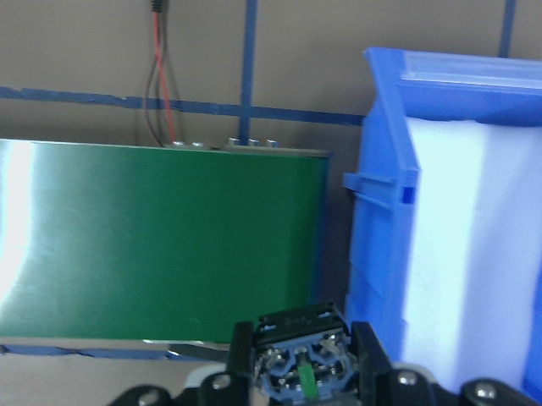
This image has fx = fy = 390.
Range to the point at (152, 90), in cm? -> 34.8cm
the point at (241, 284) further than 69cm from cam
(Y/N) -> N
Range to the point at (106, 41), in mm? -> 340mm
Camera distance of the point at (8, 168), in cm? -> 28.2cm
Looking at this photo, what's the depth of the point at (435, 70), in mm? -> 299mm
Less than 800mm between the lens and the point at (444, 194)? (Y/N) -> Y
